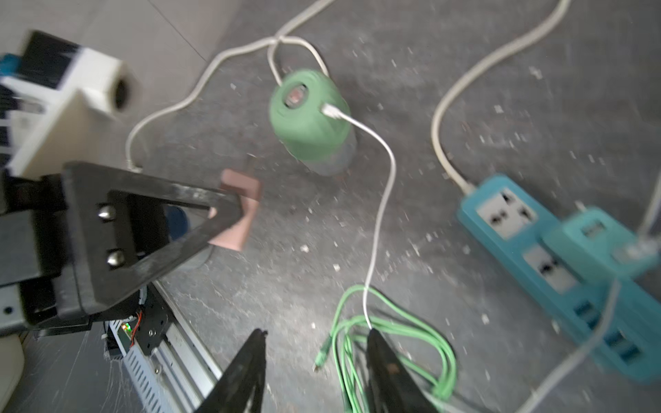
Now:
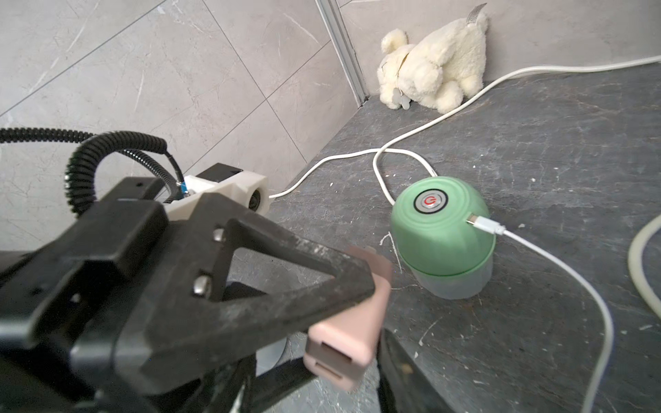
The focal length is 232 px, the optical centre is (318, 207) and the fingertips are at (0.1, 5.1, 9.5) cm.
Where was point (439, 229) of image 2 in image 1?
[301, 121]
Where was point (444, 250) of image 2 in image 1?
[308, 139]
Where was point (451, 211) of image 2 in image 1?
[310, 103]
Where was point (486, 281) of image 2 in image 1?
[352, 156]
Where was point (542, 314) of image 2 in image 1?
[382, 171]
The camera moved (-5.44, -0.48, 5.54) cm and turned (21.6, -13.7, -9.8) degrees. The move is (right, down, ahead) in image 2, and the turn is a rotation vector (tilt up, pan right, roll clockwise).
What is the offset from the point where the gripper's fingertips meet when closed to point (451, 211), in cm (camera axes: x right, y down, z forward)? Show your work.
In image 1: (310, 103)
Lens distortion: small
With the camera's turn undone = (310, 103) rotated by (-21.6, 13.7, 9.8) degrees = (374, 200)
Shift in x = 374 - 451 = -77 px
Pixels from centre = 374 - 318 = 56 px
Depth = (focal length * move right - pixels from centre * move ahead) / shift = (232 * (-5.44) - 56 * 5.54) / (-77) = (-1262.08 - 310.24) / (-77) = -1572.32 / (-77) = 20.4 cm
Right of the camera = (x - centre x) * depth / focal length = (451 - 318) * 20.4 / 232 = 11.7 cm
Down from the camera = (y - centre y) * depth / focal length = (211 - 207) * 20.4 / 232 = 0.4 cm
From the fingertips = (right, down, depth) - fingertips = (11.7, 0.4, 20.4) - (0.1, 5.1, 9.5) = (11.6, -4.7, 10.9) cm
If I closed now, would that point be between the fingertips? no
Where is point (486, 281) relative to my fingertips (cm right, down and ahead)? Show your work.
In image 1: (352, 156)
Lens distortion: small
With the camera's turn undone = (352, 156) rotated by (-21.6, 13.7, 9.8) degrees = (413, 256)
Shift in x = 413 - 486 = -73 px
Pixels from centre = 413 - 318 = 95 px
Depth = (focal length * move right - pixels from centre * move ahead) / shift = (232 * (-5.44) - 95 * 5.54) / (-73) = (-1262.08 - 526.3) / (-73) = -1788.38 / (-73) = 24.5 cm
Right of the camera ~ 17.9 cm
Down from the camera ~ 7.3 cm
From the fingertips = (right, down, depth) - fingertips = (17.9, 7.3, 24.5) - (0.1, 5.1, 9.5) = (17.8, 2.2, 15.0) cm
If I closed now, would that point be between the fingertips? no
